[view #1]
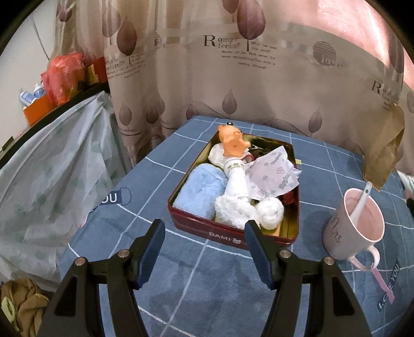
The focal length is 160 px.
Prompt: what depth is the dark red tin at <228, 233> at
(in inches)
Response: approximately 7.2 inches

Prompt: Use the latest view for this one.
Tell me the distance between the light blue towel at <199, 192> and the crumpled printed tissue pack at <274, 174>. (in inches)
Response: approximately 4.7 inches

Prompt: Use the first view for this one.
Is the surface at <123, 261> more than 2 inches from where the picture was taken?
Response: yes

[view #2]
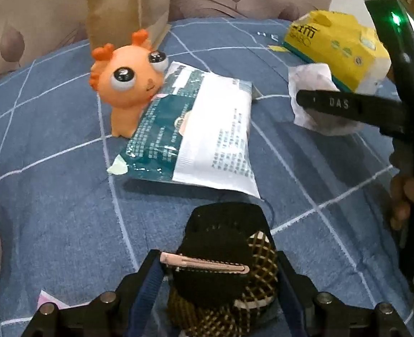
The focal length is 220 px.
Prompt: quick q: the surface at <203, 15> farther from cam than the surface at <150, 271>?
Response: yes

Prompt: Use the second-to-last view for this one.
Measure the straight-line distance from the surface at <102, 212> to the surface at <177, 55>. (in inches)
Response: approximately 18.8 inches

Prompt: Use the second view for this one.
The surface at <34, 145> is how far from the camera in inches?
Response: approximately 6.3 inches

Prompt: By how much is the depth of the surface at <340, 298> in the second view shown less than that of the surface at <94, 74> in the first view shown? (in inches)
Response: 14.5 inches

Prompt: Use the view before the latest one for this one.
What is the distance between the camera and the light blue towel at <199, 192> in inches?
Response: approximately 9.3 inches

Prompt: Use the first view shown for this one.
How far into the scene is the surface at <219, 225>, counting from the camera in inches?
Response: approximately 7.0 inches

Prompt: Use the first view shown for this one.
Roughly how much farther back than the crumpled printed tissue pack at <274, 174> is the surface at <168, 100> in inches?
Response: approximately 10.2 inches

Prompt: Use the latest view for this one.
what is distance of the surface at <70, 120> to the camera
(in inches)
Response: approximately 7.1 inches

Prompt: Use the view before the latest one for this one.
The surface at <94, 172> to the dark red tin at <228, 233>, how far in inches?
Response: approximately 23.7 inches

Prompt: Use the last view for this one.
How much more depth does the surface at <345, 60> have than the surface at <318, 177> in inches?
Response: approximately 2.9 inches

